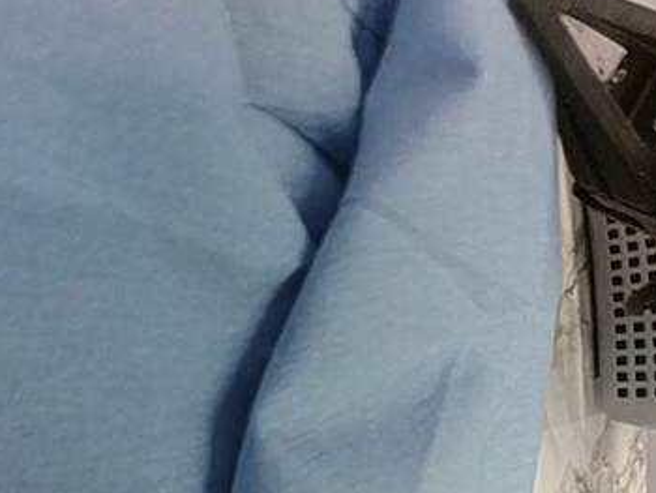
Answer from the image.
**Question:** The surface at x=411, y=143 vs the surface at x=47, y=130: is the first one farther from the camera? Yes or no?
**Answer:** Yes.

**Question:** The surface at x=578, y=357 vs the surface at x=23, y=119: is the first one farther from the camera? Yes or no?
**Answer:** Yes.

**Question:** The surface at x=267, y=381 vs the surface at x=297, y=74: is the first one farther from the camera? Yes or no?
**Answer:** No.

